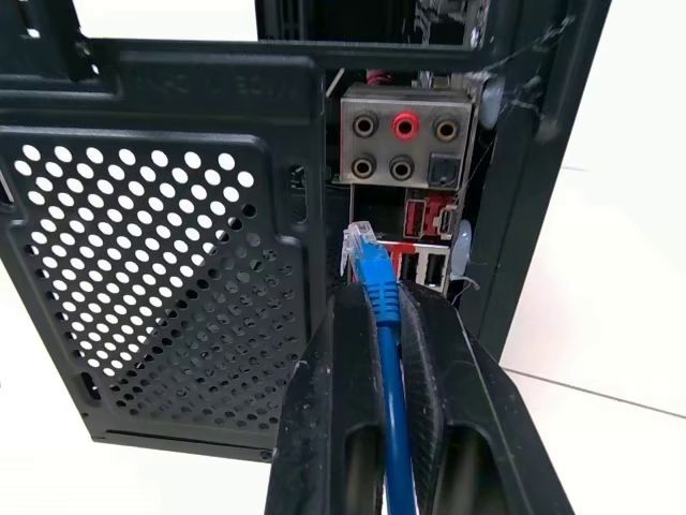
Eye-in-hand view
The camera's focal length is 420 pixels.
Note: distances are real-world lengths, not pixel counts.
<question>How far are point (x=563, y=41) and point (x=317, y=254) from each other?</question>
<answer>~87 mm</answer>
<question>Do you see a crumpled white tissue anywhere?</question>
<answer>No</answer>
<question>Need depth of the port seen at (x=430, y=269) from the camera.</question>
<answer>~140 mm</answer>
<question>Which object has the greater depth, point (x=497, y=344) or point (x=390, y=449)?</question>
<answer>Point (x=497, y=344)</answer>
